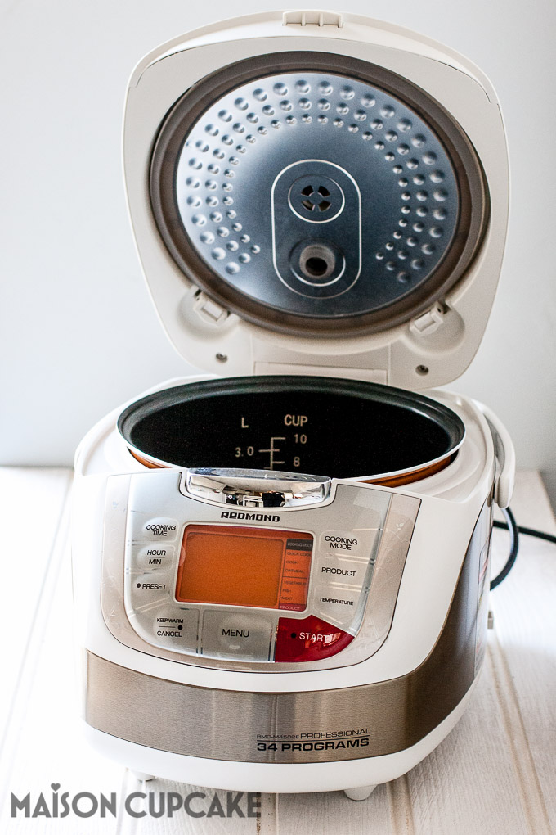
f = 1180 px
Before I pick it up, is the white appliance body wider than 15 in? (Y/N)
N
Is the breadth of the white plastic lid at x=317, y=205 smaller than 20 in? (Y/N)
Y
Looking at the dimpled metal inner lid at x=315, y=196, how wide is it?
8.2 in
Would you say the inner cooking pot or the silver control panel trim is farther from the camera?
the inner cooking pot
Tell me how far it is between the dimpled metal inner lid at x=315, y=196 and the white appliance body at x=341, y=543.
10.3 in
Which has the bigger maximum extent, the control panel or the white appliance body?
the white appliance body
